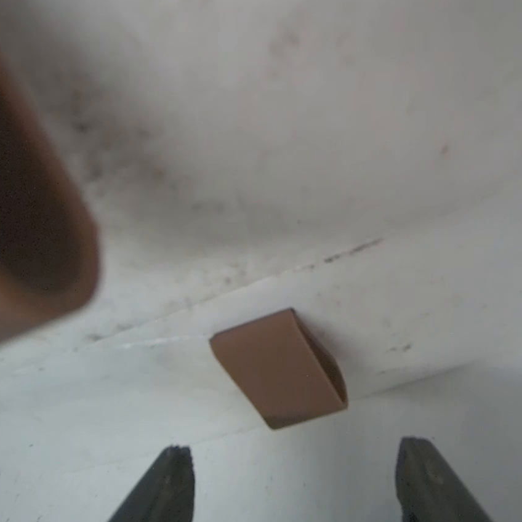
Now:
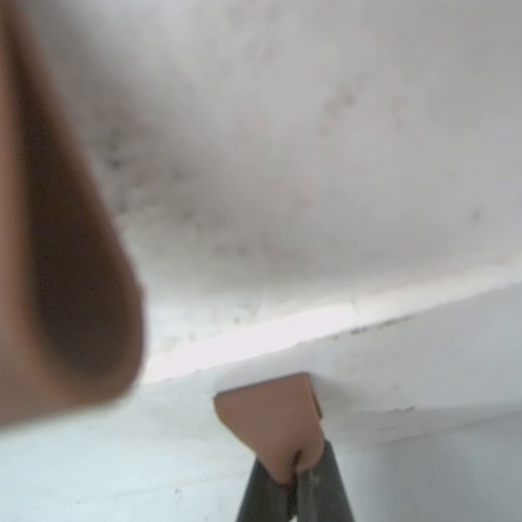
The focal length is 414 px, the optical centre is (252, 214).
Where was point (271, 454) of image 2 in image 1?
moved
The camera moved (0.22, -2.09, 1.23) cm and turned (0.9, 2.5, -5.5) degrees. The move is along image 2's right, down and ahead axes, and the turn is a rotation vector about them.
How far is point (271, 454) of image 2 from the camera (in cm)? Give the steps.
In image 1: it moved, so can't triangulate
Depth ≈ 7.7 cm
